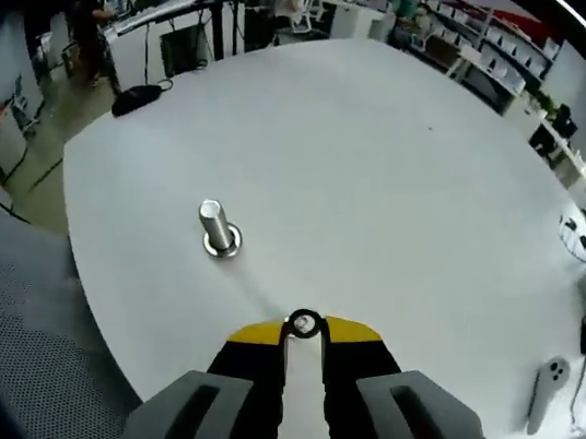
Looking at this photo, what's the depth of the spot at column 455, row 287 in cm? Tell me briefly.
Estimated at 21.2 cm.
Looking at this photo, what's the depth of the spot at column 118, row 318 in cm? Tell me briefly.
Estimated at 16.3 cm.
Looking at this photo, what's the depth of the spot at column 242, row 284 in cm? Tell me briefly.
Estimated at 19.9 cm.
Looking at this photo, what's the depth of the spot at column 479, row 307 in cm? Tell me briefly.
Estimated at 19.9 cm.
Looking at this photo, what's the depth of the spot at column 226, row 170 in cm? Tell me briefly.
Estimated at 26.6 cm.
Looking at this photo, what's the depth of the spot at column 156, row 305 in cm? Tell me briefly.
Estimated at 17.8 cm.
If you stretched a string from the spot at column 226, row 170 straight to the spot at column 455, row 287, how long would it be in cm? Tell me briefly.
Around 30.6 cm, point to point.
